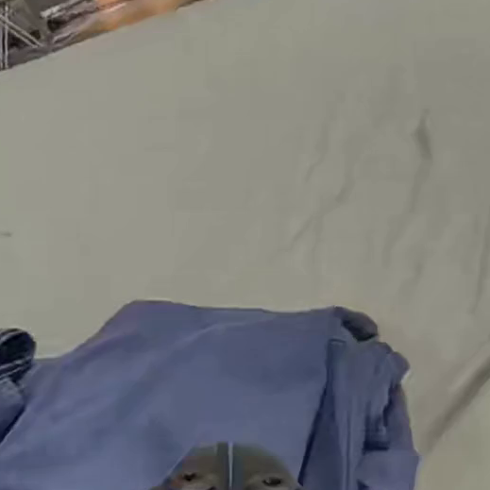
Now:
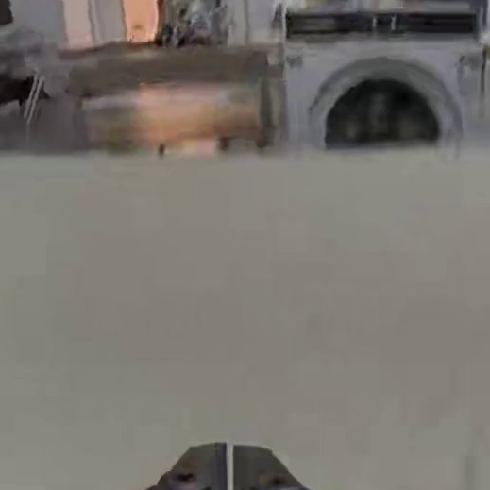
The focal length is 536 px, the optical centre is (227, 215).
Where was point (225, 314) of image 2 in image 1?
[190, 102]
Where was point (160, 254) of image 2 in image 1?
[130, 86]
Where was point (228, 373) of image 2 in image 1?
[198, 135]
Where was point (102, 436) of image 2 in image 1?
[95, 210]
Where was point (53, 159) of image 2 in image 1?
[26, 65]
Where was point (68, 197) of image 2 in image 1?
[44, 82]
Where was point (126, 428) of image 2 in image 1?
[115, 197]
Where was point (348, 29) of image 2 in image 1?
out of view
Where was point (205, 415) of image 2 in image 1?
[181, 168]
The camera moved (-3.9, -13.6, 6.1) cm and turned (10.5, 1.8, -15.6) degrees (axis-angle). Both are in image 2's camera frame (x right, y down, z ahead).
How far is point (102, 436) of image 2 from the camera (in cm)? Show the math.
Match in image 1: (95, 210)
Lens distortion: too large to triangulate
Depth ≈ 41.6 cm
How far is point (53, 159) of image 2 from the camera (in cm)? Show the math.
Match in image 1: (26, 65)
Lens distortion: too large to triangulate
Depth ≈ 124.3 cm
